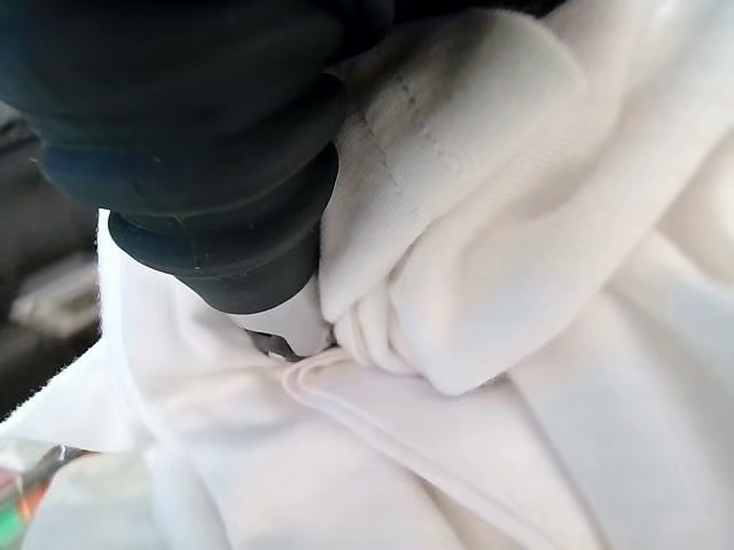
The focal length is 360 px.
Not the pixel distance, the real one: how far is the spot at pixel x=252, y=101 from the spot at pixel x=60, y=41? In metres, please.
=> 0.024 m
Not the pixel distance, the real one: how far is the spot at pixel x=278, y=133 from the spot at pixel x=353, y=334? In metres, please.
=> 0.045 m
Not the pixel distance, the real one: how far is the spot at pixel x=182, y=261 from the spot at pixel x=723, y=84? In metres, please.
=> 0.107 m
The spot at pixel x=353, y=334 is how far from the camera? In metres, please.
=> 0.084 m
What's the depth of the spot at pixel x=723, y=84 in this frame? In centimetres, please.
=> 6.7 cm
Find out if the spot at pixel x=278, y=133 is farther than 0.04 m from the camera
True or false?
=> true
